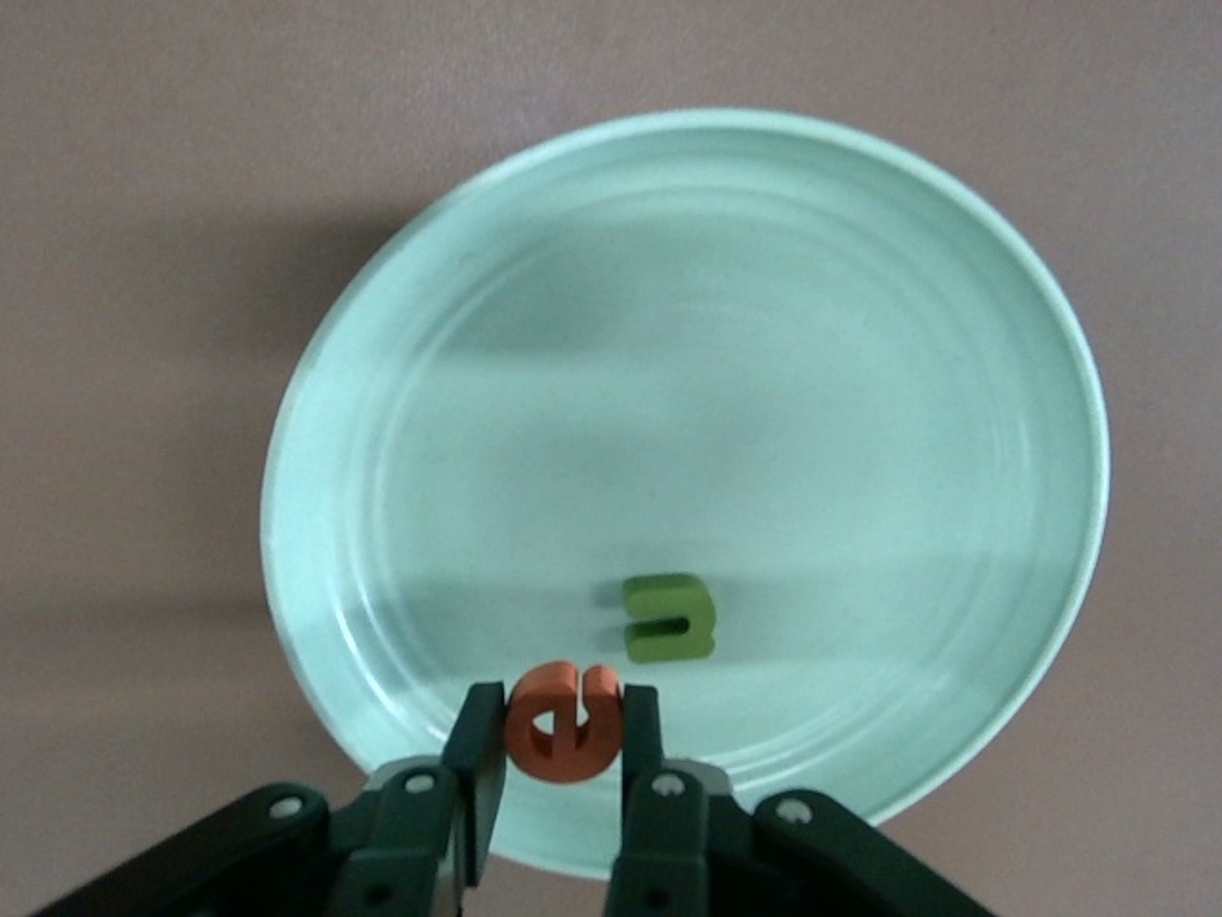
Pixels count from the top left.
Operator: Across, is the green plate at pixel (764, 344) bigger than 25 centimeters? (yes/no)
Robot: no
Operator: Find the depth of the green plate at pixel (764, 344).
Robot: approximately 0.179 meters
